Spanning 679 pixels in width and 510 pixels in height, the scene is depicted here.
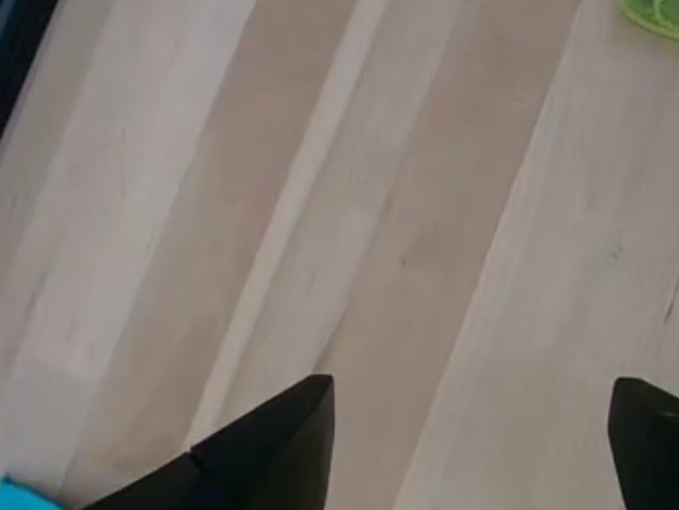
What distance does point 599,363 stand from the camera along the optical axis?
23.6cm

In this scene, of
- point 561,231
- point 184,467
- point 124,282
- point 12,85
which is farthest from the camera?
point 12,85

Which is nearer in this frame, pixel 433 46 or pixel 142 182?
pixel 433 46

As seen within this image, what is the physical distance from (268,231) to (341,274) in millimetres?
39

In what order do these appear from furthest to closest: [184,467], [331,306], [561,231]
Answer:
[331,306] > [561,231] > [184,467]

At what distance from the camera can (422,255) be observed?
0.865ft

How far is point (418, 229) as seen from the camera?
0.266m

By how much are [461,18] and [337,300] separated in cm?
13.2

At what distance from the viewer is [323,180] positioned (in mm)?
282

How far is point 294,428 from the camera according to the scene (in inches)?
3.26

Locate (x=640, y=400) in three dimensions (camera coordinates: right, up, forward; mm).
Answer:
(44, -21, 87)

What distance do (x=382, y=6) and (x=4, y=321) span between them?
22.6cm

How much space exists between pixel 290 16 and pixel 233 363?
0.157m

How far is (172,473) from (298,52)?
0.826 ft

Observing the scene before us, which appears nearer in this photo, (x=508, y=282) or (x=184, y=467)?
(x=184, y=467)

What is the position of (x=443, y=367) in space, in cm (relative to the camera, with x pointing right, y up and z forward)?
(4.2, -4.6, 25.3)

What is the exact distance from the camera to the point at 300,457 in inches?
3.31

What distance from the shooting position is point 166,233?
0.299 m

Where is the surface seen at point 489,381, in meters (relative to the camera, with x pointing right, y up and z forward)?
(0.060, -0.050, 0.247)

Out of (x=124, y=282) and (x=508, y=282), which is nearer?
(x=508, y=282)

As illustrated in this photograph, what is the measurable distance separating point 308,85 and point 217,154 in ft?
0.167

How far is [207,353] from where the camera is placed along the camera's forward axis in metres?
0.283

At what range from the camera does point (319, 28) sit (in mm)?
295
